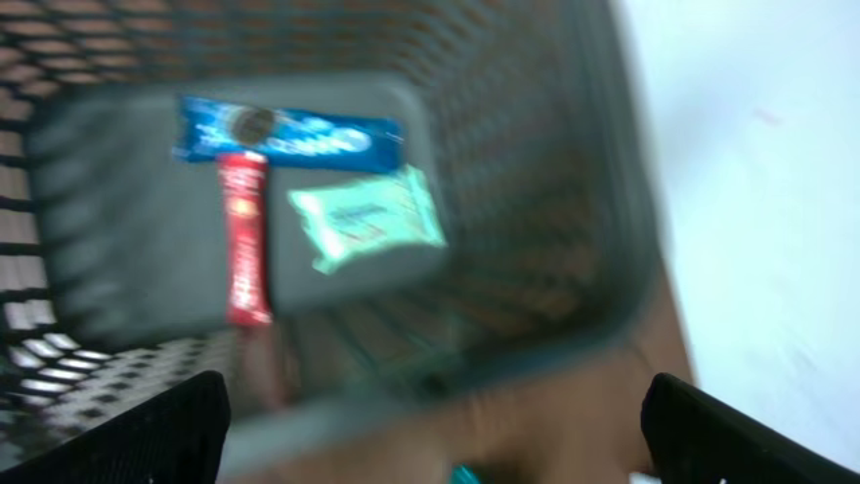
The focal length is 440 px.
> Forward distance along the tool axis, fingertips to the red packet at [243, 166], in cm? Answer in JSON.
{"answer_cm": 31.6}
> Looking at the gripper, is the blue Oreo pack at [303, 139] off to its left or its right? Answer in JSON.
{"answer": "left"}
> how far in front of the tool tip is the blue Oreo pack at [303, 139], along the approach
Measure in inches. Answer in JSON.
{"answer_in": 13.6}
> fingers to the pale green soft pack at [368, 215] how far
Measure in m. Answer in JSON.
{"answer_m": 0.343}
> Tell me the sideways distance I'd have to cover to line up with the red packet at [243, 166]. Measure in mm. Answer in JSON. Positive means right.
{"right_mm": -173}
